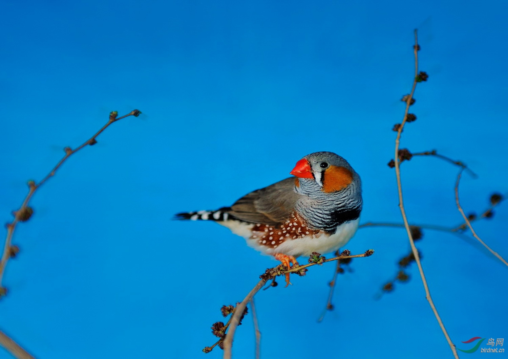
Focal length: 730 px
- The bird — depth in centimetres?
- Around 34.2 cm.
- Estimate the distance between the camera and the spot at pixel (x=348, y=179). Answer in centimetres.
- Around 33.6 cm.
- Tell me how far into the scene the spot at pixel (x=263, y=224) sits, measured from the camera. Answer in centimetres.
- Around 35.2 cm.
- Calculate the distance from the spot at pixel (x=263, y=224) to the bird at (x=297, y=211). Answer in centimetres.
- Around 2.0 cm.
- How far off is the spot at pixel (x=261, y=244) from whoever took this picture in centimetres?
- Around 35.6 cm.
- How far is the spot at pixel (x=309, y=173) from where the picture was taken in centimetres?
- Around 32.9 cm.
